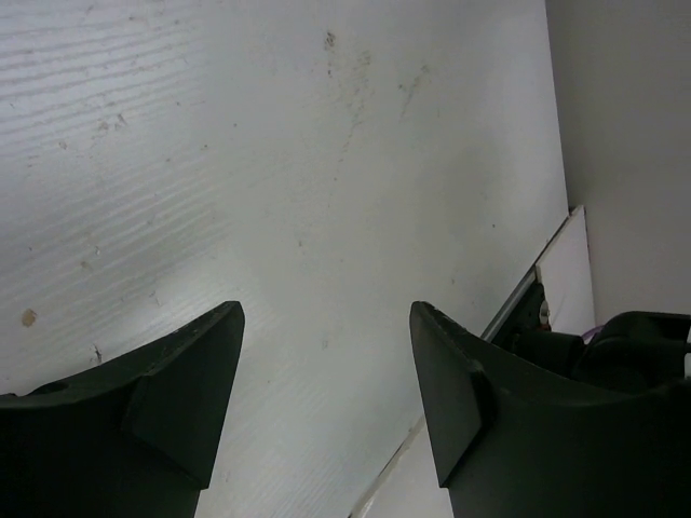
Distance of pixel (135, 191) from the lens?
16.5 cm
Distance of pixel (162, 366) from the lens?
8.8 cm
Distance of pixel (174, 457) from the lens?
9.1 cm
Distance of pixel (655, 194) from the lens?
54.4 cm
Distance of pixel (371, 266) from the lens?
27.3 cm
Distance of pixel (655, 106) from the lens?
49.9 cm
